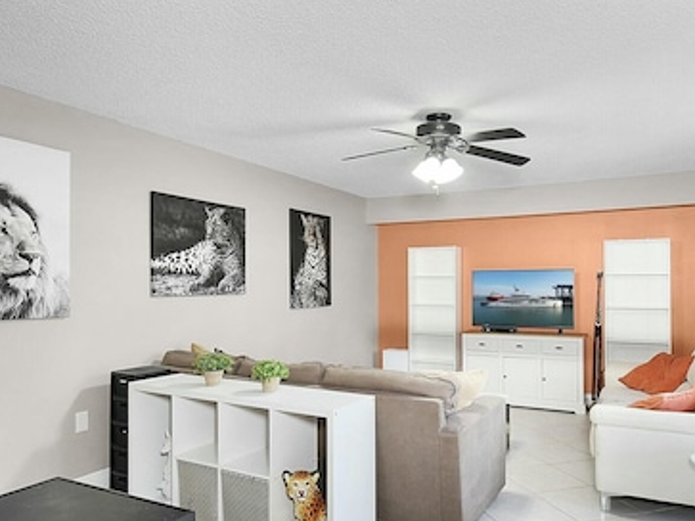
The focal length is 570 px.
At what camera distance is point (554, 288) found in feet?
20.8

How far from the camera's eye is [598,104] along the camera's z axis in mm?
3619

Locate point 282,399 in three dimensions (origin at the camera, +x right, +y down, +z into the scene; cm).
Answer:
(-33, 71, 287)

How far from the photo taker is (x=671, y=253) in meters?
5.77

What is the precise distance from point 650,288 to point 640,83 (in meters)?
3.27

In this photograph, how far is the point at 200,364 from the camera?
3.21 m

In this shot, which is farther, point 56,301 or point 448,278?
point 448,278

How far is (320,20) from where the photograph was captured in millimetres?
2593

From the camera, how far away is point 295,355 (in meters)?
5.76

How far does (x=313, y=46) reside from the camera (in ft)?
9.39

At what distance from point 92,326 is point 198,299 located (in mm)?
973

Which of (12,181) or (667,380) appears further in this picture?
(667,380)

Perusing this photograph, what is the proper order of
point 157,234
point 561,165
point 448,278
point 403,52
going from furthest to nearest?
point 448,278 > point 561,165 > point 157,234 > point 403,52

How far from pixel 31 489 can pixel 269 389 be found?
1.68m

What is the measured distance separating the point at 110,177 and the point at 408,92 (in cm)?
209

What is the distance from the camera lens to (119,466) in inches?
142

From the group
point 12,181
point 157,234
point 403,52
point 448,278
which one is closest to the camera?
point 403,52

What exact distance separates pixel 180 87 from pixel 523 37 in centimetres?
190

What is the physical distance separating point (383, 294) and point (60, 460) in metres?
4.56

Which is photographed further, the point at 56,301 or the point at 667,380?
the point at 667,380

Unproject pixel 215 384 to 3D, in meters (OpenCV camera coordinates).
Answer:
(-0.73, 0.70, 3.18)

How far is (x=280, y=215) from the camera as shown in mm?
5659

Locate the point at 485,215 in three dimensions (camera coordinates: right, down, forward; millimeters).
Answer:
(1585, -496, 6579)
